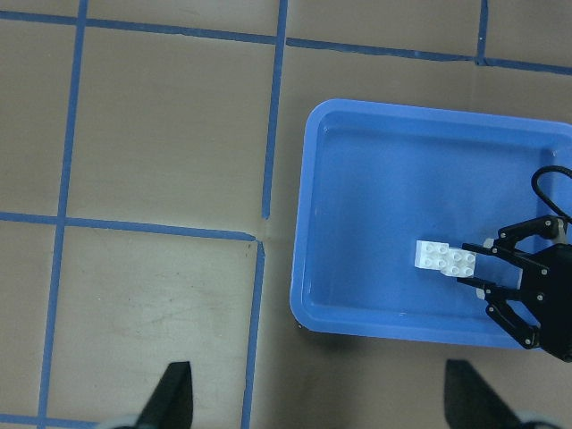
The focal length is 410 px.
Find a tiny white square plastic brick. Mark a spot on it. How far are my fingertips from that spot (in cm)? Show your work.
Where the fingertips would meet: at (320, 364), depth ≈ 16.0 cm
Tiny white square plastic brick: at (433, 255), depth ≈ 48.4 cm
Ahead = object depth - fingertip depth = 48.4 - 16.0 = 32.4 cm
Right of the fingertips ≈ 15.7 cm
Down from the fingertips ≈ -1.0 cm
Total distance = √(ahead² + right² + down²) = √(32.4² + 15.7² + (-1.0)²) = 36.0 cm
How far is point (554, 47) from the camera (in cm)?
51.2
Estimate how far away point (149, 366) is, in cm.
49.5
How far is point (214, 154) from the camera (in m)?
0.501
